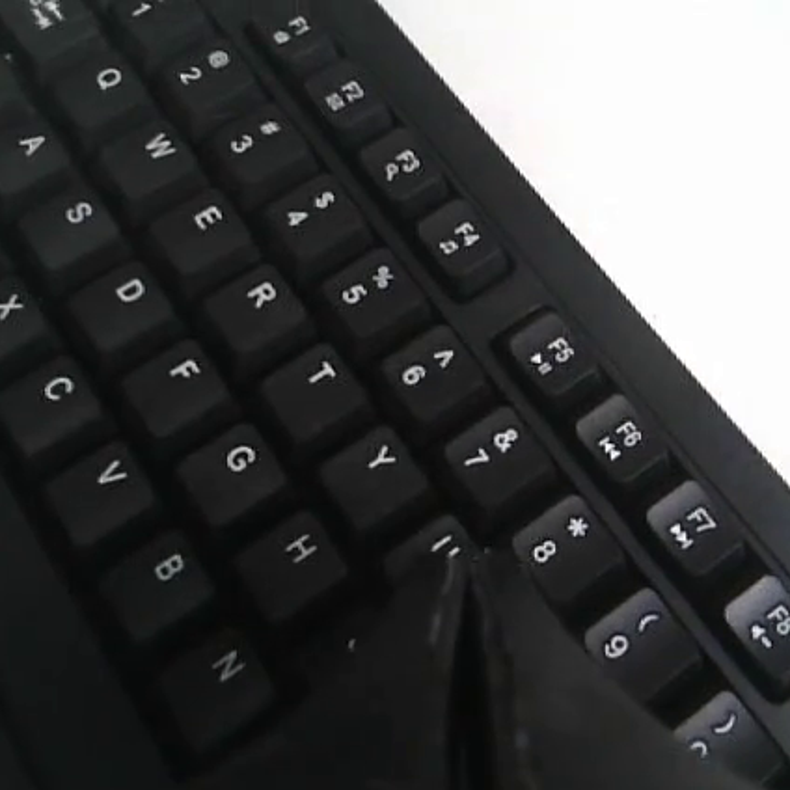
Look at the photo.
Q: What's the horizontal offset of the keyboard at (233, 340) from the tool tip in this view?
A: Left 3.9 cm.
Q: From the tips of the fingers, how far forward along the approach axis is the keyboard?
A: 5.3 cm.
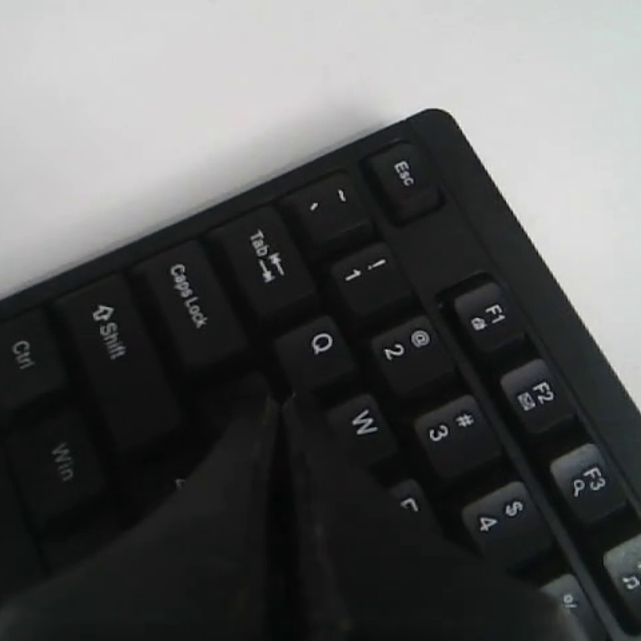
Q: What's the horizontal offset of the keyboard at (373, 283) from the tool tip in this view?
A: Right 2.2 cm.
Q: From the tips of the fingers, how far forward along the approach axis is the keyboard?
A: 3.6 cm.
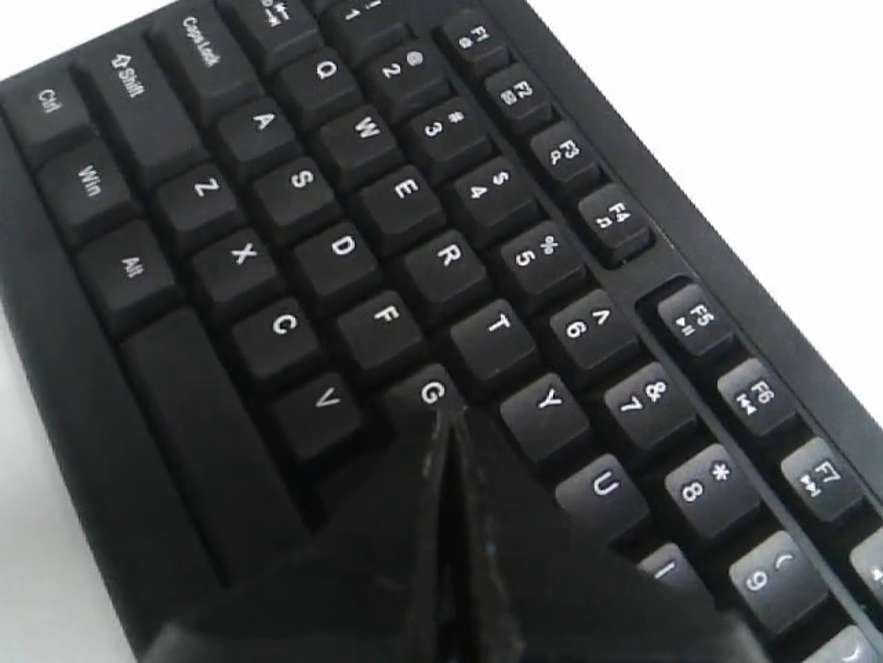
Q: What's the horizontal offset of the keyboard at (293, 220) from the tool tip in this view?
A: Left 3.3 cm.
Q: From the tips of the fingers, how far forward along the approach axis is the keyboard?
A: 4.4 cm.
